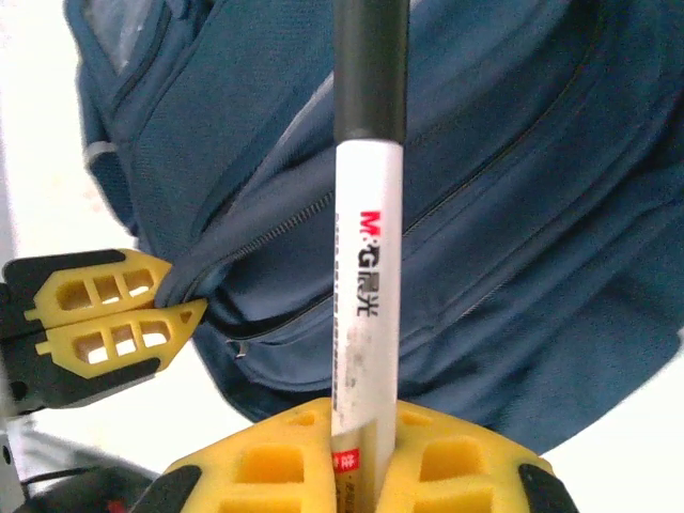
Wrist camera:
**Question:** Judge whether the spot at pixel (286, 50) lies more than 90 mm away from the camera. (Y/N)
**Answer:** Y

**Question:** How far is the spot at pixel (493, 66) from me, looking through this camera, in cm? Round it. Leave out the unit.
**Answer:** 13

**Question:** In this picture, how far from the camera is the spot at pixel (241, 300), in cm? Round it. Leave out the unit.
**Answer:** 21

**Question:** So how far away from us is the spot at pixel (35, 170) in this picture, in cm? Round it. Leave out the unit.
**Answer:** 59

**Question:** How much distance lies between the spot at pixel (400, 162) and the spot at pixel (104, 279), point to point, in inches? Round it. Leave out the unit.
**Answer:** 5

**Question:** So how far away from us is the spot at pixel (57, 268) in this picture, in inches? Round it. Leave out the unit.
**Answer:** 6

